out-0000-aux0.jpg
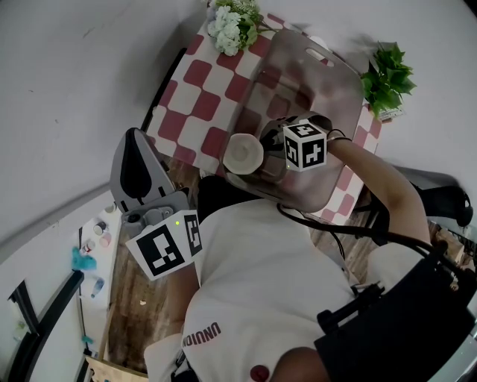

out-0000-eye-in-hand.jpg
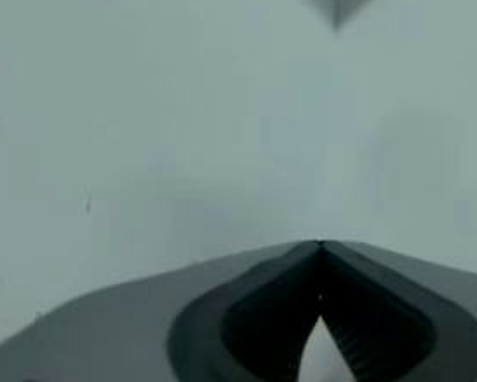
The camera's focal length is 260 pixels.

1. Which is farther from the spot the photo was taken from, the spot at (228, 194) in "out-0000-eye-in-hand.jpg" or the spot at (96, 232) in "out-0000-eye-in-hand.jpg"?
the spot at (228, 194) in "out-0000-eye-in-hand.jpg"
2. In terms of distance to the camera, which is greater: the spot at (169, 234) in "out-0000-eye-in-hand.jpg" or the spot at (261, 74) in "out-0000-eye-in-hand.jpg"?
the spot at (261, 74) in "out-0000-eye-in-hand.jpg"
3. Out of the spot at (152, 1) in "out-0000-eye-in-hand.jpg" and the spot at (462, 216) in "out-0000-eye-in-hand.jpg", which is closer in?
the spot at (152, 1) in "out-0000-eye-in-hand.jpg"
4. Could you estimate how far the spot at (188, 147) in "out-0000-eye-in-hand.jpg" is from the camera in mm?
around 406 mm
